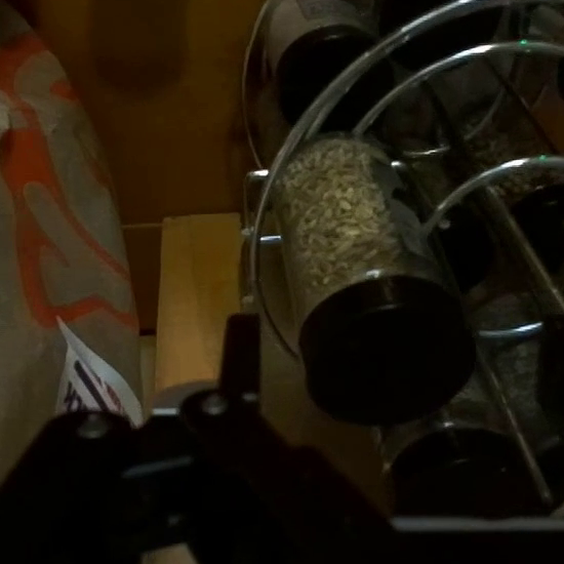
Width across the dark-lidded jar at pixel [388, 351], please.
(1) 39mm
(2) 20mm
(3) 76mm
1
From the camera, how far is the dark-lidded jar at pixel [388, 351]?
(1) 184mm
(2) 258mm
1
